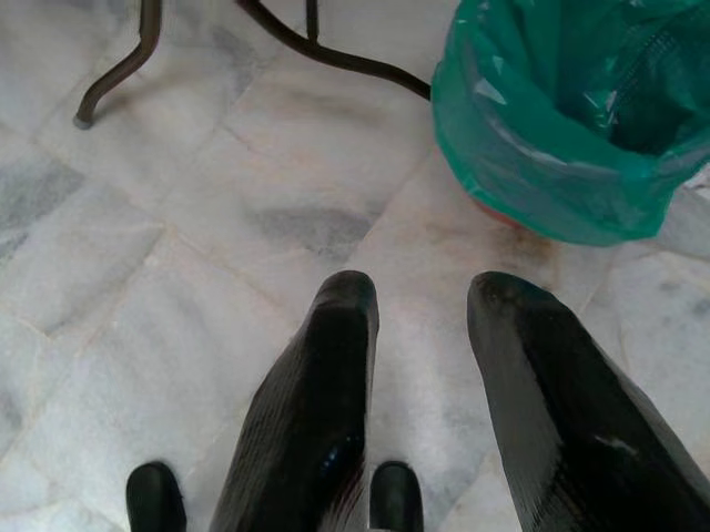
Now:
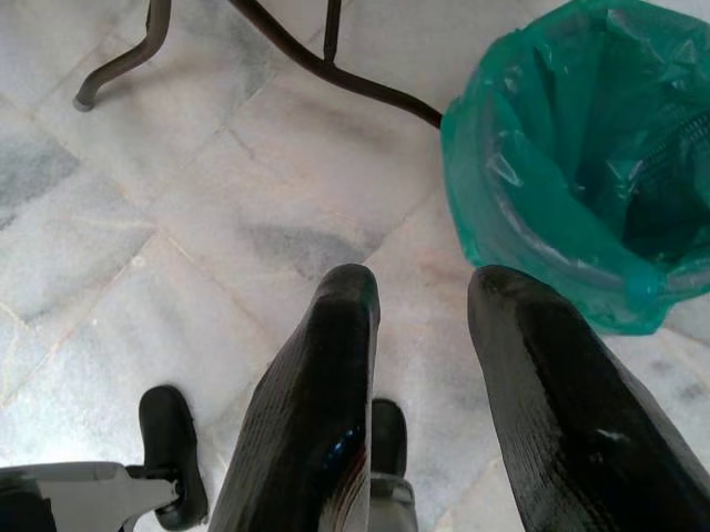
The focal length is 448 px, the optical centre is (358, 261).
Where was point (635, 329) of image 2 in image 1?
[639, 234]
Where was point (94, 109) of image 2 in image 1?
[94, 126]
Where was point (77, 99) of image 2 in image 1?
[76, 117]
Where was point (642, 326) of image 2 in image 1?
[645, 230]
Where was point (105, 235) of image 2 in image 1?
[117, 240]
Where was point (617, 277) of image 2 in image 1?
[611, 170]
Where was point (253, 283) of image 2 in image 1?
[265, 264]
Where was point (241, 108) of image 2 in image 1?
[233, 106]
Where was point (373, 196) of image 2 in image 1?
[369, 169]
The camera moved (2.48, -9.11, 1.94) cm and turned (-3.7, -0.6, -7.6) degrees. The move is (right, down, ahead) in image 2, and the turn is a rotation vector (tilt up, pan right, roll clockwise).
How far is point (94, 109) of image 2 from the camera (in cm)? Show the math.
In image 1: (94, 126)
Lens distortion: small
Without the rotation = (94, 126) rotated by (3.7, 0.6, 7.6) degrees = (116, 60)
Shift in y = 60 − 109 = -49 px
Pixels from centre = 60 − 261 = -201 px
Depth = (focal length × move down − pixels from centre × move ahead) / shift = (448 × (-9.11) − (-201) × 1.94) / (-49) = (-4081.28 − (-389.94)) / (-49) = -3691.34 / (-49) = 75.3 cm
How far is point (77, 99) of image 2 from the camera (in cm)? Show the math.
In image 1: (76, 117)
Lens distortion: small
Without the rotation = (76, 117) rotated by (3.7, 0.6, 7.6) degrees = (99, 49)
Shift in y = 49 − 99 = -50 px
Pixels from centre = 49 − 261 = -212 px
Depth = (focal length × move down − pixels from centre × move ahead) / shift = (448 × (-9.11) − (-212) × 1.94) / (-50) = (-4081.28 − (-411.28)) / (-50) = -3670 / (-50) = 73.4 cm
